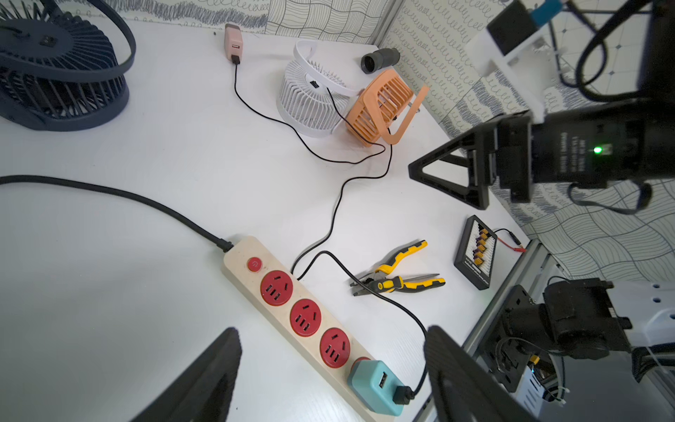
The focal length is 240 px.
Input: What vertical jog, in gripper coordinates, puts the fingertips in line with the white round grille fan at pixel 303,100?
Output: Up by 5.5 centimetres.
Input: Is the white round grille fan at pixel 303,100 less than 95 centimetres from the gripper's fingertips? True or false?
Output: True.
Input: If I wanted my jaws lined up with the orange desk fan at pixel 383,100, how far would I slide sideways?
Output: Right by 9.0 centimetres.
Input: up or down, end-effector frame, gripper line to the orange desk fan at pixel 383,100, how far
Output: Up by 5.4 centimetres.
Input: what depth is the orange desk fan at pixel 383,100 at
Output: 42.3 centimetres.
